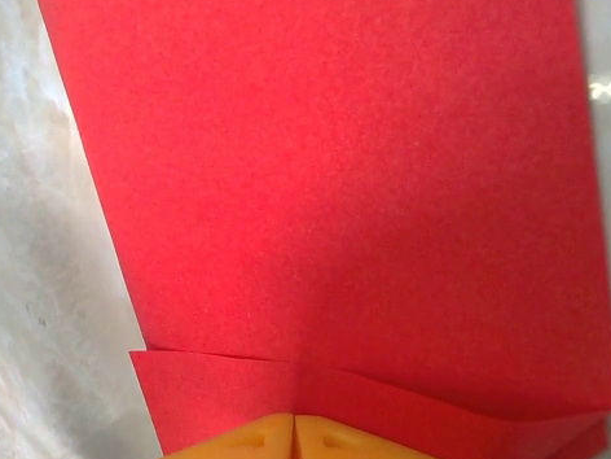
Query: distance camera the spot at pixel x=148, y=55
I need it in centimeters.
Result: approx. 9.3 centimeters
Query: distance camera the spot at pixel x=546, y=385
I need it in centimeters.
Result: approx. 6.1 centimeters
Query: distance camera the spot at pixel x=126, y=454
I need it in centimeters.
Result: approx. 14.4 centimeters
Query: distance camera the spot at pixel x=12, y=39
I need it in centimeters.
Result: approx. 12.7 centimeters
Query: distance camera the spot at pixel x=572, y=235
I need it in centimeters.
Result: approx. 5.6 centimeters
